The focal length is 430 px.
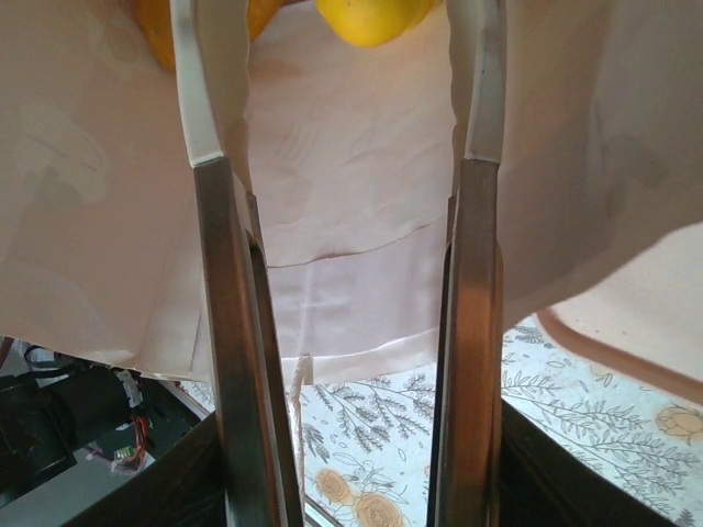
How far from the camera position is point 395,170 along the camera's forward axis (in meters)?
0.247

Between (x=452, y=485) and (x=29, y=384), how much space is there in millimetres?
367

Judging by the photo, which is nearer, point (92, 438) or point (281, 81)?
point (281, 81)

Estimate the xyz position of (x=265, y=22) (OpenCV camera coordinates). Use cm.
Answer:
(-4.8, -13.4, 23.2)

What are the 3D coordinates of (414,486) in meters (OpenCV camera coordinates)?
(0.043, 0.154, 0.298)

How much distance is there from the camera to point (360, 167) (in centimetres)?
25.4

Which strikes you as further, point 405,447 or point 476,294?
point 405,447

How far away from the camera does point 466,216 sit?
8.5 cm

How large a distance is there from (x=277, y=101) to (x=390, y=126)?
0.230ft

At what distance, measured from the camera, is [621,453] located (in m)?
0.233

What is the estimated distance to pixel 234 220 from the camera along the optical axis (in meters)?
0.087

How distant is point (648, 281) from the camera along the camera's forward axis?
0.210 m

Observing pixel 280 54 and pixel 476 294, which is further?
pixel 280 54

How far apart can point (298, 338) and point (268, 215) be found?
0.286 ft

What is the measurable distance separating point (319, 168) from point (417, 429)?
18.4cm

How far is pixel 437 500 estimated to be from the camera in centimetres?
7.4

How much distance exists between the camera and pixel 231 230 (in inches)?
3.38

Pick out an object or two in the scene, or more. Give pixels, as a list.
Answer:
- fake bread (368,13)
